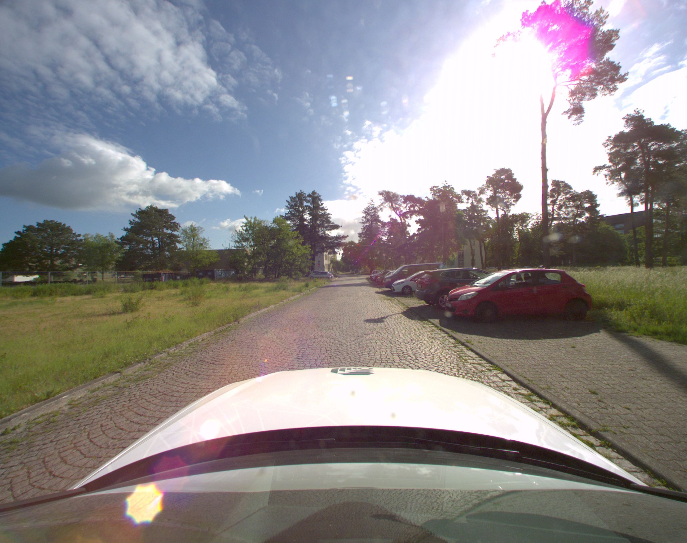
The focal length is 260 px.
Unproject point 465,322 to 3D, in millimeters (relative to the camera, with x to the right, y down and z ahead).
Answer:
(3363, 1492, 7351)

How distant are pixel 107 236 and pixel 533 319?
94.0 metres

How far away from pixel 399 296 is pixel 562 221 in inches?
2569

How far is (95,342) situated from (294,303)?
7707 mm

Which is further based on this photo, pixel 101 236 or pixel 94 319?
pixel 101 236

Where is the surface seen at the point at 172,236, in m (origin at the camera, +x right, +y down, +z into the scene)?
(-44.38, -8.36, 64.76)

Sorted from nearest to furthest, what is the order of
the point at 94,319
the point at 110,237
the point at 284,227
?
the point at 94,319
the point at 284,227
the point at 110,237

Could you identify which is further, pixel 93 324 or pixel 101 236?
pixel 101 236

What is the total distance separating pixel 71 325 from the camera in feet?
26.2

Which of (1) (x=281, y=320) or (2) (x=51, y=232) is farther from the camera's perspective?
(2) (x=51, y=232)

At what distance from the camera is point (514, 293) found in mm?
7307

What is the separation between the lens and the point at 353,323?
24.5ft

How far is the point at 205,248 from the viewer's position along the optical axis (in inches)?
2679

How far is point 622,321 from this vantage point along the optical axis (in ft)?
20.7

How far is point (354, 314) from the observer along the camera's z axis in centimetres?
879

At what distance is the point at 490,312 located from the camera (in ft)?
24.3

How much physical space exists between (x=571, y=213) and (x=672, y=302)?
2700 inches

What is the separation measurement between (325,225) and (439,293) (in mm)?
58262

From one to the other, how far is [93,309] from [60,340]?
6795 millimetres

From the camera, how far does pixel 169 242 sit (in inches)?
2492

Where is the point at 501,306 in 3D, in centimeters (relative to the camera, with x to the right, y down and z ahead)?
(435, 104, 732)

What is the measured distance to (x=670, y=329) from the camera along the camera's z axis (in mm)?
5325

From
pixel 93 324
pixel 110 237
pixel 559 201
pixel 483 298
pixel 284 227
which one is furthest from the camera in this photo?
pixel 110 237
